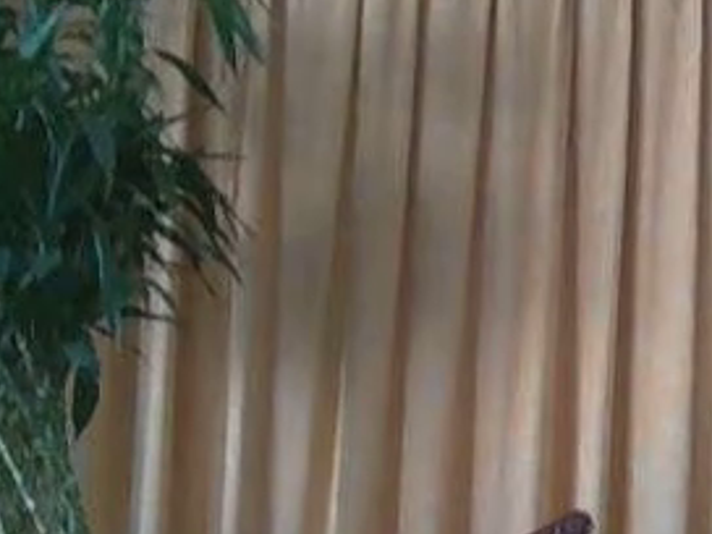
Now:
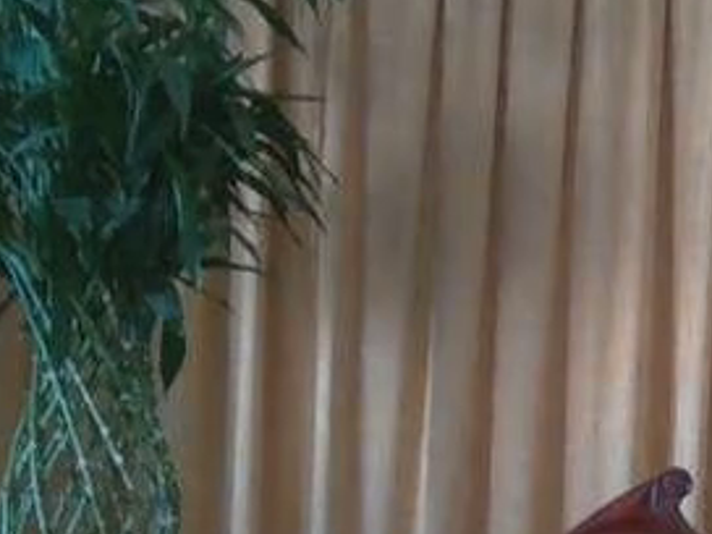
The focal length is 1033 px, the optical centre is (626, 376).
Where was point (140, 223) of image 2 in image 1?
[59, 274]
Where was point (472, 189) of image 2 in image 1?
[384, 243]
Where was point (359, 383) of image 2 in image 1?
[270, 429]
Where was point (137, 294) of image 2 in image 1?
[53, 342]
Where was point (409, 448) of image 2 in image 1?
[318, 493]
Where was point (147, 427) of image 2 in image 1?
[60, 473]
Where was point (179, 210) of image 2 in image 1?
[100, 262]
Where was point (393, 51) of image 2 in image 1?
[309, 109]
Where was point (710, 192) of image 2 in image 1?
[612, 250]
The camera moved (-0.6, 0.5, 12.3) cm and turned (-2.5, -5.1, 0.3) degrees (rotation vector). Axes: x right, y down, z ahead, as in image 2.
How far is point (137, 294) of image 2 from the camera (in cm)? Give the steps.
Match in image 1: (53, 342)
Lens distortion: small
Corrected for the turn = (53, 342) rotated by (2.5, 5.1, -0.3) degrees = (166, 302)
Shift in x = 166 − 137 = 29 px
Pixels from centre = 166 − 626 = -460 px
Depth = (focal length × move right − pixels from centre × move ahead) ÷ shift = (1033 × (-0.6) − (-460) × 12.3) ÷ 29 = (-619.8 − (-5658)) ÷ 29 = 5038.2 ÷ 29 = 173.7 cm
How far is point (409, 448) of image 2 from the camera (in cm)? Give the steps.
Match in image 1: (318, 493)
Lens distortion: small
Corrected for the turn = (318, 493) rotated by (2.5, 5.1, -0.3) degrees = (417, 447)
Shift in x = 417 − 409 = 8 px, too small to triangulate
Depth by eye ≈ 245.1 cm
